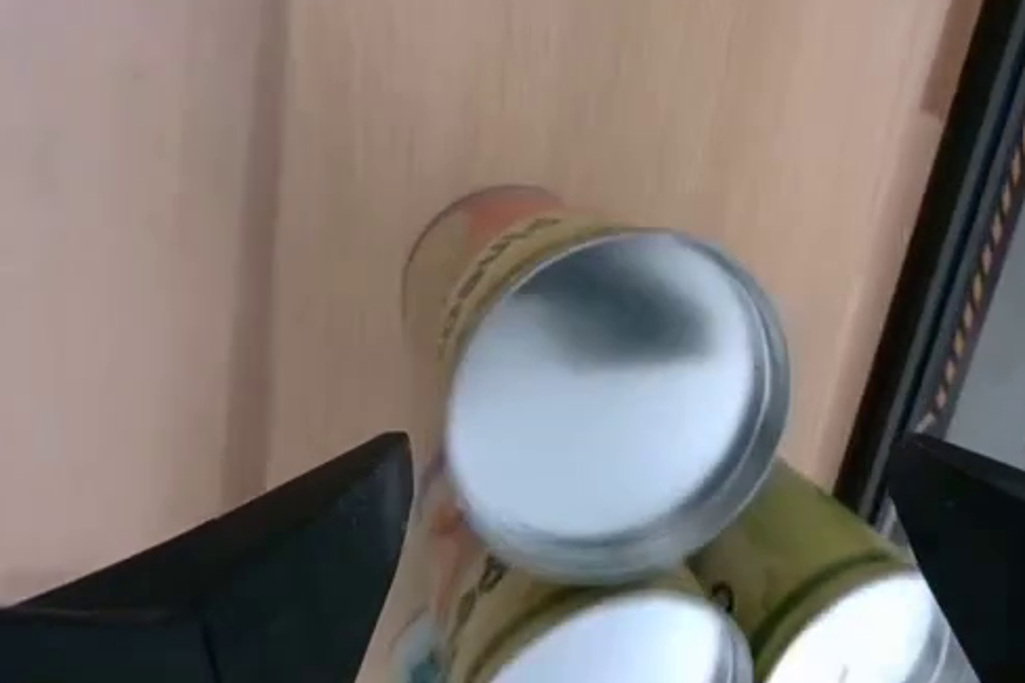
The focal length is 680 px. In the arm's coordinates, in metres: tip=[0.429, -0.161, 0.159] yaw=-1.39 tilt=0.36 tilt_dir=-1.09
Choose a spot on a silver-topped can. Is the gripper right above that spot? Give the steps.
Silver-topped can: pixel (599, 337)
Where the gripper would land: (616, 413)
Error right in the image ≈ -0.003 m
Error up in the image ≈ 0.015 m
Image right, in the arm's axes = (cos(yaw), sin(yaw)) = (cos(-1.39), sin(-1.39)) = (0.180, -0.984)
Image up, in the arm's axes = (-sin(yaw), cos(yaw)) = (0.984, 0.180)
Move = error right × image right + error up × image up = -0.003 × (0.180, -0.984) + 0.015 × (0.984, 0.180) = (0.014, 0.006) m
Target = tip + move = (0.429, -0.161) + (0.014, 0.006) = (0.443, -0.155) m
Length of the move = √(0.014² + 0.006²) = 0.015 m
Lined up (within 0.02 m)? 0.015 < 0.02, so yes
